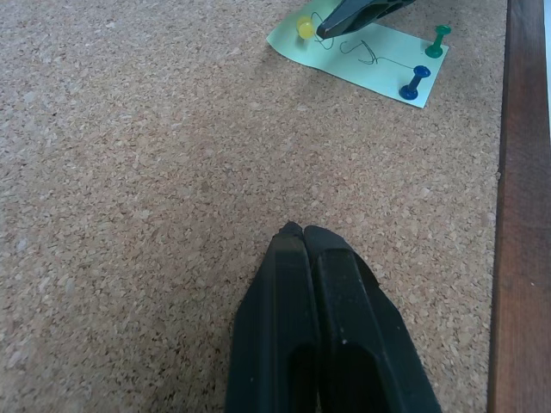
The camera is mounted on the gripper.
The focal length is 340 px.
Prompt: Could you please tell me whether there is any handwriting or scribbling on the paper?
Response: Yes, there are dark scribbles.

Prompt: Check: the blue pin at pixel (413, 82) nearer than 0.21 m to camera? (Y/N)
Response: Y

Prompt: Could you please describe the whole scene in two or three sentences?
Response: A speckled brown cork surface fills most of the view, with a reddish-brown wooden edge along the right side. Near the top, a pale green piece of paper with dark scribbles is held by yellow, green and blue push pins. Dark gripper fingers reach in from the bottom, and another dark, pointed tip overlaps the paper from the top.

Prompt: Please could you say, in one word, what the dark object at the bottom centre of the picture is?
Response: Gripper

